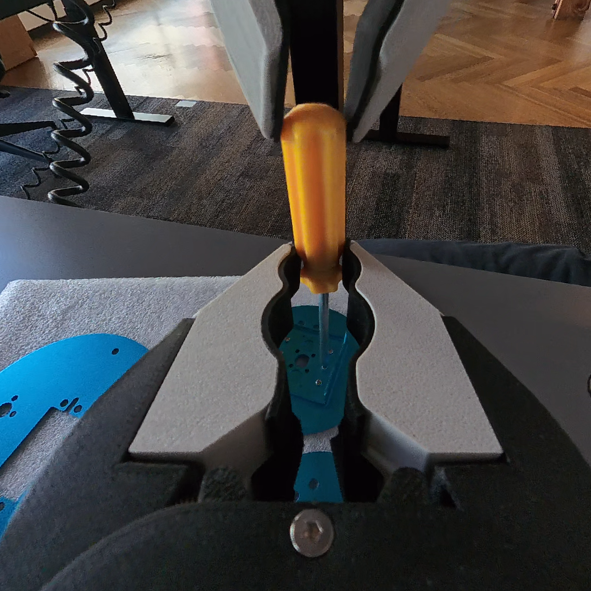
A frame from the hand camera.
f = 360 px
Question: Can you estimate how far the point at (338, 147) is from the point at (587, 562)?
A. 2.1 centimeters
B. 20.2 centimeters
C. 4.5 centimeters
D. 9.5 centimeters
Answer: D. 9.5 centimeters

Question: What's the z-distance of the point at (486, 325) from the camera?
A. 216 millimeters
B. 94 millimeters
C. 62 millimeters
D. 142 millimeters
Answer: A. 216 millimeters

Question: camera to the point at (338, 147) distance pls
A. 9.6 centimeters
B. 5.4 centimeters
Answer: A. 9.6 centimeters

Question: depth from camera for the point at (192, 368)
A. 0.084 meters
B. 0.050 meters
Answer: A. 0.084 meters

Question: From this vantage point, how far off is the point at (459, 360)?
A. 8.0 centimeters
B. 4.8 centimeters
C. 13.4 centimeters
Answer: A. 8.0 centimeters

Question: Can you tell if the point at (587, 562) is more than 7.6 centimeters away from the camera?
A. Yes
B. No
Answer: B. No

